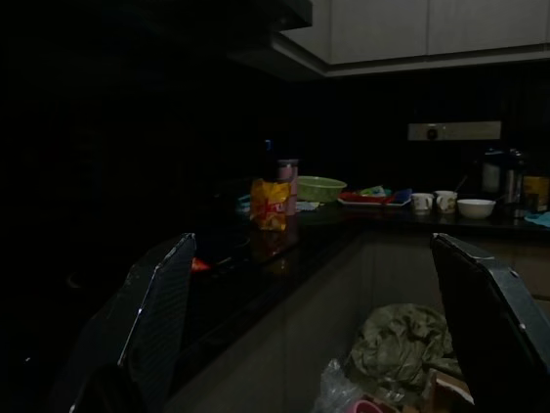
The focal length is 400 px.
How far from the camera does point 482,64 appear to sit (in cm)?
126.2

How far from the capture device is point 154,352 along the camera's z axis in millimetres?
79

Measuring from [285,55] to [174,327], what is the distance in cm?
118.9

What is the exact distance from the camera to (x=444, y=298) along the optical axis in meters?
0.101

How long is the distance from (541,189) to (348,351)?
0.857 meters

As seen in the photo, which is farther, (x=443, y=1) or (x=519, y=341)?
(x=443, y=1)

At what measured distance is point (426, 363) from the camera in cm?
114.2

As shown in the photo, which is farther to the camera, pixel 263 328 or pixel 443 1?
pixel 443 1

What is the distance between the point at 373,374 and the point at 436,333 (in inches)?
9.63

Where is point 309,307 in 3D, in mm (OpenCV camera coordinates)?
(80, 236, 925)

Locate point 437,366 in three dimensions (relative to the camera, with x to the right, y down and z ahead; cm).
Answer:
(47.2, 46.6, 113.4)

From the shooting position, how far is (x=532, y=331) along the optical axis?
68 millimetres

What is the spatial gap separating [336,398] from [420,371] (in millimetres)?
270

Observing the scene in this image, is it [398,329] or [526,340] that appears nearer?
[526,340]

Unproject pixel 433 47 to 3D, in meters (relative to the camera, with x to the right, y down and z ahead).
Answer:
(0.528, -0.529, 1.304)

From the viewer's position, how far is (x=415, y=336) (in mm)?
1199

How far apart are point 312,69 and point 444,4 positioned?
0.473 m

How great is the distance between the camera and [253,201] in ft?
3.929

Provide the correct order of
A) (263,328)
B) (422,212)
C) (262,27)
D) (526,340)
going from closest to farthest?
(526,340) → (263,328) → (262,27) → (422,212)

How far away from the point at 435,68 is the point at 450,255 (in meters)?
1.434

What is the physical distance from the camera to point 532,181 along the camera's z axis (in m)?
1.311

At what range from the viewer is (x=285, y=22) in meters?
0.993

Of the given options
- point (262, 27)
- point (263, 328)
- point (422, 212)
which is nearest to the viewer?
point (263, 328)
